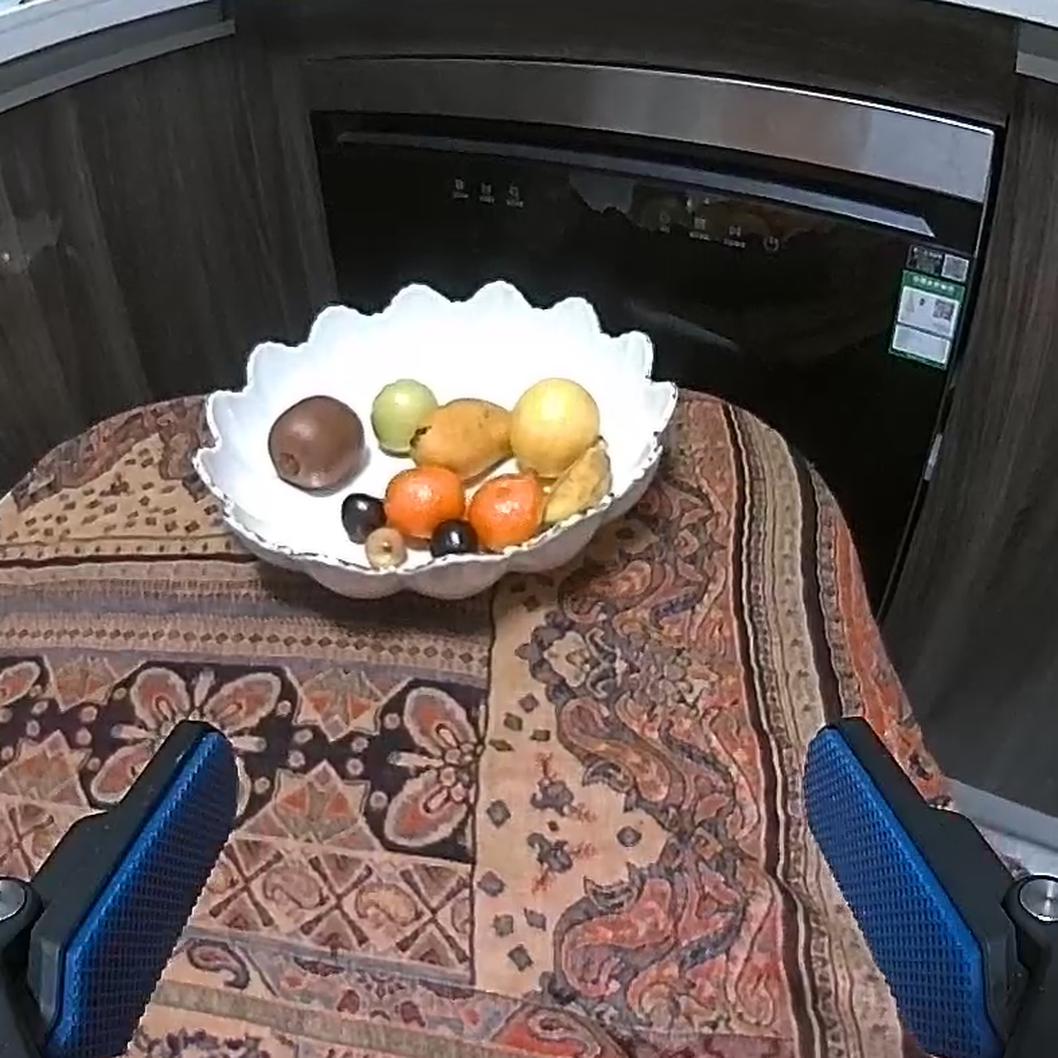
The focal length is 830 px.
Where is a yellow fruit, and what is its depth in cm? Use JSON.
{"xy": [555, 425], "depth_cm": 49.3}
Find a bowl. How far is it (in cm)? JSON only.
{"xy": [293, 382], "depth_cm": 55.5}
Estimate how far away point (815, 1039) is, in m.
0.25
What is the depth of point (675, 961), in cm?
28.7
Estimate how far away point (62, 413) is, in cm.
64.9
